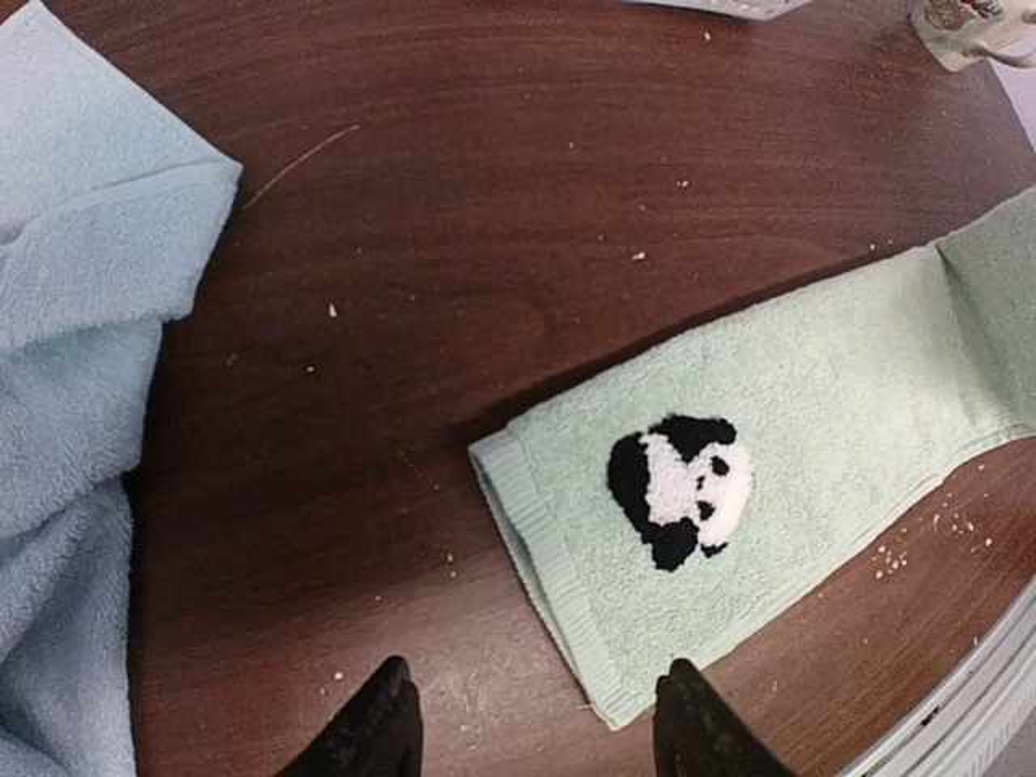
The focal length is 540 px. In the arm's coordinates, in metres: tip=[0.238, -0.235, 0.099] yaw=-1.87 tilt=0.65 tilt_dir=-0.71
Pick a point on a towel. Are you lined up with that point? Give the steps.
Towel: pixel (677, 497)
Going straight down, the gripper lands at: (462, 598)
Error right in the image ≈ 0.075 m
Error up in the image ≈ 0.035 m
Image right, in the arm's axes = (cos(yaw), sin(yaw)) = (cos(-1.87), sin(-1.87)) = (-0.295, -0.956)
Image up, in the arm's axes = (-sin(yaw), cos(yaw)) = (0.956, -0.295)
Move = error right · image right + error up · image up = 0.075 · (-0.295, -0.956) + 0.035 · (0.956, -0.295) = (0.011, -0.082) m
New position = tip + move = (0.238, -0.235) + (0.011, -0.082) = (0.249, -0.317) m
Distance to move = √(0.011² + (-0.082)²) = 0.083 m
Lined up (within 0.02 m)? 0.083 ≥ 0.02, so no
